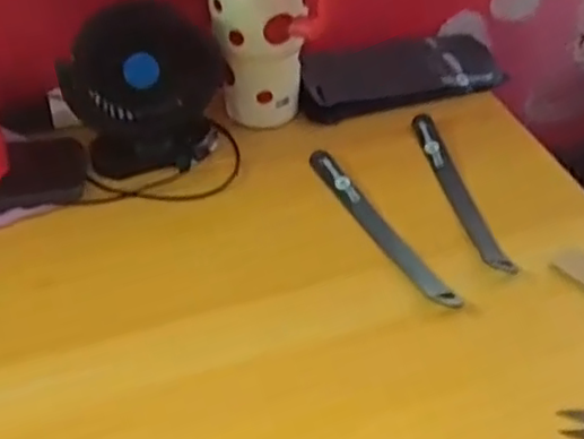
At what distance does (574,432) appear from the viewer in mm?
452

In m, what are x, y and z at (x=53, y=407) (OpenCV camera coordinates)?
(-0.169, 0.134, 0.508)

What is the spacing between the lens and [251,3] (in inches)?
22.82

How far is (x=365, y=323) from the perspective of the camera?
53.2cm

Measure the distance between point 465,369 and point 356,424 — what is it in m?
0.09

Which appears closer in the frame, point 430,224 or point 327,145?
point 430,224

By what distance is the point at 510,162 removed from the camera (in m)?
0.63

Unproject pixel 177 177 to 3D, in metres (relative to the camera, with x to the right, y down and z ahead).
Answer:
(-0.099, -0.037, 0.622)

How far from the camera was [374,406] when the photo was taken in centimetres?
51.3

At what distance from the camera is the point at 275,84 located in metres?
0.65

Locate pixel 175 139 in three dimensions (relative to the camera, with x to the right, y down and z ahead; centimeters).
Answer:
(-10.4, -7.1, 64.4)

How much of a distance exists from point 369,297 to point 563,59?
1.588 ft

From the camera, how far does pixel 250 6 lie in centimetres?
58.1

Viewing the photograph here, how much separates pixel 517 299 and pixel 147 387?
277mm

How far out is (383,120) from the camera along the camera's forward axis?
67.6cm

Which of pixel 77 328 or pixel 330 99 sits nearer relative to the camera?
pixel 77 328

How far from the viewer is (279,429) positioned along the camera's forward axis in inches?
20.64

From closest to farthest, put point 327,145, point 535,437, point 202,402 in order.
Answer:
point 535,437 < point 202,402 < point 327,145

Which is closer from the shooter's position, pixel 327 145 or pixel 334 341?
pixel 334 341

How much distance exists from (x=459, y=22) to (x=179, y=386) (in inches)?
18.60

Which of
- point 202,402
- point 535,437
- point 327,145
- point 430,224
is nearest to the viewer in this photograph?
point 535,437

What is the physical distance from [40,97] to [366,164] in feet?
1.04

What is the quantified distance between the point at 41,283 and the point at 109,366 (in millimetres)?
83
